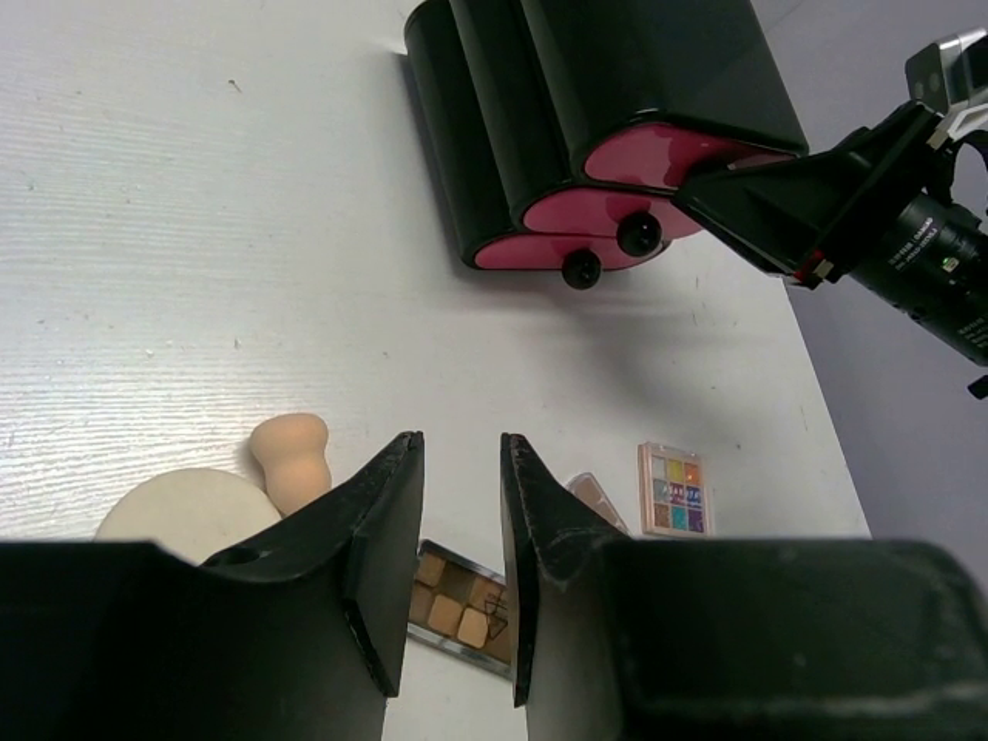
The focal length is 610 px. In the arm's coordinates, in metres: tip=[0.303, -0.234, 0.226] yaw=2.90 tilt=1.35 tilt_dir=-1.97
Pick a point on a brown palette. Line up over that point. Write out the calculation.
Brown palette: pixel (457, 616)
Where the gripper would land: (244, 547)
Gap right in the picture ≈ 0.124 m
Gap up in the picture ≈ -0.030 m
Picture right, in the arm's axes = (cos(yaw), sin(yaw)) = (cos(2.90), sin(2.90)) = (-0.971, 0.239)
Picture up, in the arm's axes = (-sin(yaw), cos(yaw)) = (-0.239, -0.971)
Move = gap right × picture right + gap up × picture up = 0.124 × (-0.971, 0.239) + (-0.030) × (-0.239, -0.971) = (-0.113, 0.059) m
New position = tip + move = (0.303, -0.234) + (-0.113, 0.059) = (0.190, -0.175) m
Length of the move = √((-0.113)² + 0.059²) = 0.127 m
Already lined up (within 0.02 m)? 0.127 ≥ 0.02, so no
